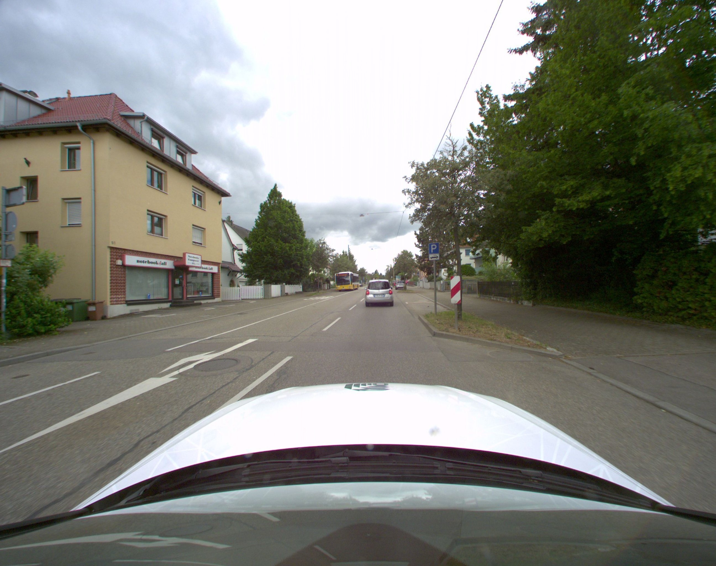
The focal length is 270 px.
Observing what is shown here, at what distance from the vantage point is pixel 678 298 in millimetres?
6425

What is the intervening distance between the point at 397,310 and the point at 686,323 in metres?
8.99

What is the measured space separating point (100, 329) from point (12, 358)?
3844 millimetres

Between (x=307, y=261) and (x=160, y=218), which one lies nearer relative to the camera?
(x=160, y=218)

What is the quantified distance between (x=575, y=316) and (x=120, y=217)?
20661mm

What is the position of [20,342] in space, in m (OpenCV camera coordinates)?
(-9.43, 1.66, 7.38)

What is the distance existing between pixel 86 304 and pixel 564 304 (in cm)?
2116

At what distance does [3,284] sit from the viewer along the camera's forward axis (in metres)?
7.64

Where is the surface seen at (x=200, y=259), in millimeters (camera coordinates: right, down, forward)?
(-11210, -1495, 18421)

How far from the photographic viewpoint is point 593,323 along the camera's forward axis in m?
7.52

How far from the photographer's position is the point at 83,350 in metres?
6.92

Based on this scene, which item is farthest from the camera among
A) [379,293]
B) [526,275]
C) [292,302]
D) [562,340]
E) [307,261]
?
[307,261]

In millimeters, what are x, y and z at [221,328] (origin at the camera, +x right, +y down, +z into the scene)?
(-4973, 1644, 9428)

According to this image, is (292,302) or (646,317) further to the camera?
(292,302)

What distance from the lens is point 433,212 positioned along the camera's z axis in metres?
8.53

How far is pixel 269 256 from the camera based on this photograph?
27.4 m

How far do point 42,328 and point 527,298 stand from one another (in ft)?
58.7

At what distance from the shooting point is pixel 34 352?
6.42 meters

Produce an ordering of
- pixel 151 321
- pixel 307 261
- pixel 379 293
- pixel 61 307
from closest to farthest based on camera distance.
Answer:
pixel 61 307 < pixel 151 321 < pixel 379 293 < pixel 307 261

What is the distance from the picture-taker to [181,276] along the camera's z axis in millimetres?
18151

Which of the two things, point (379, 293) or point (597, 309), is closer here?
point (597, 309)

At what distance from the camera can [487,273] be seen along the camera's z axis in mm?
24818

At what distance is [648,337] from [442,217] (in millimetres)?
5419
